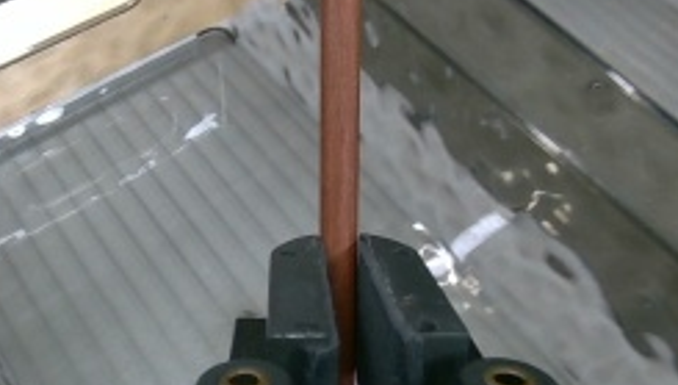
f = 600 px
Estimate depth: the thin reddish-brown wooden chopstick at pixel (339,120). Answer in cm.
9.3 centimetres.
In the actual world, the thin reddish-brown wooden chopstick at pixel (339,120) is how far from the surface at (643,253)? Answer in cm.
9.8 centimetres.
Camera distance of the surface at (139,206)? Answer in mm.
224 millimetres.
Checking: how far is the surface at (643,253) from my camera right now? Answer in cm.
15.2 centimetres.
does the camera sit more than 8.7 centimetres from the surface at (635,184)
Yep.
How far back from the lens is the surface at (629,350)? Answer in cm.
17.1 centimetres.
